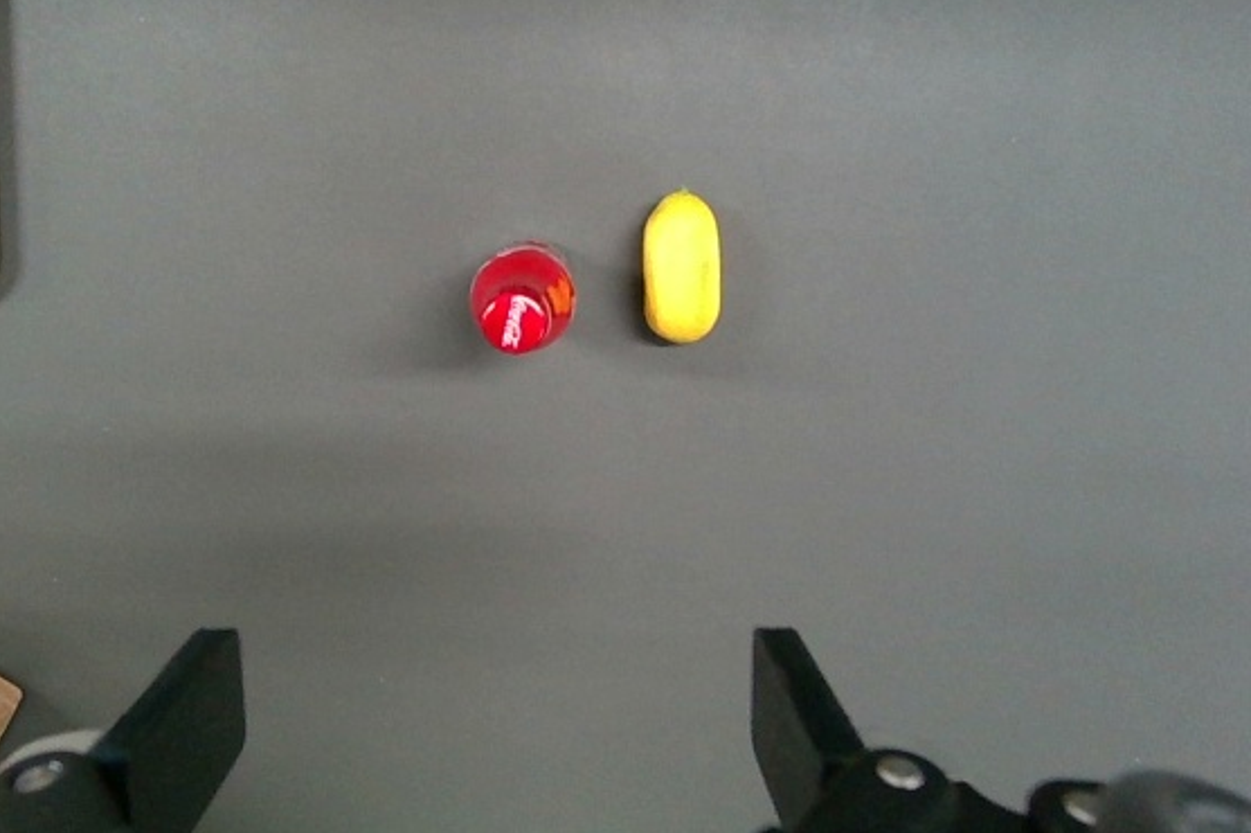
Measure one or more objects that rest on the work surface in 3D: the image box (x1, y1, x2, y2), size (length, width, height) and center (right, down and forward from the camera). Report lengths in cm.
1. red bottle: [470, 243, 574, 353]; [4.7, 3.8, 18.6]; [-5.1, -6.9, 44.0] cm

